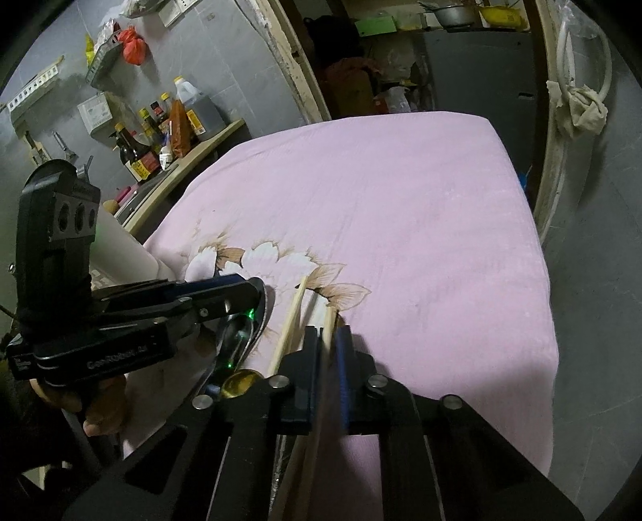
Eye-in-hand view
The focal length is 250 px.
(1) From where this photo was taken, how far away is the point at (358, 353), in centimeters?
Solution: 9.7 centimeters
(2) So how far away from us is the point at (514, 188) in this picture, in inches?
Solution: 5.8 inches
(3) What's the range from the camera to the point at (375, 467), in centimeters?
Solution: 8.1 centimeters
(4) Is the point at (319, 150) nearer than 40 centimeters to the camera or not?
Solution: yes
